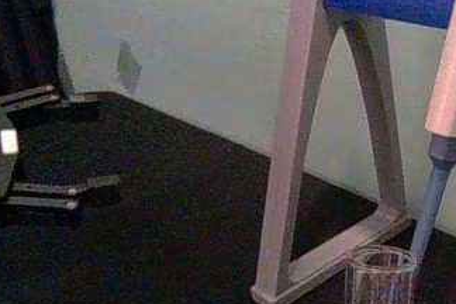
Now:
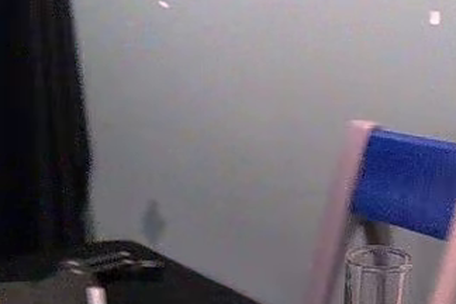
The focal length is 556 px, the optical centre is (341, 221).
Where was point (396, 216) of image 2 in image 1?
[381, 4]
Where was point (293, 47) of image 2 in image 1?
out of view
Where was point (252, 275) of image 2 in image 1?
[237, 113]
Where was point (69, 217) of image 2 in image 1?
[39, 65]
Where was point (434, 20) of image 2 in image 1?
out of view
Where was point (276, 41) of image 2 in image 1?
out of view
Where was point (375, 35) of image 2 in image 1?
out of view
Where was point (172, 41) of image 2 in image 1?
out of view
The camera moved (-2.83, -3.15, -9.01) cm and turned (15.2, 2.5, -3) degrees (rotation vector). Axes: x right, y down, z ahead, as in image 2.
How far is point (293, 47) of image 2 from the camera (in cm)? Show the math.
Same point in image 1: out of view, so can't triangulate
Depth by eye ≈ 62.0 cm
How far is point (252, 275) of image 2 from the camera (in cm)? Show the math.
Same point in image 1: (237, 113)
Lens distortion: small
Without the rotation = (237, 113) rotated by (-15.2, -2.5, 3) degrees = (215, 256)
Parallax in x = 215 − 252 = -37 px
Pixels from centre = 215 − 341 = -126 px
Depth = (focal length × move right − pixels from centre × move ahead) / parallax = (556 × (-2.83) − (-126) × (-9.01)) / (-37) = (-1573.48 − 1135.26) / (-37) = -2708.74 / (-37) = 73.2 cm
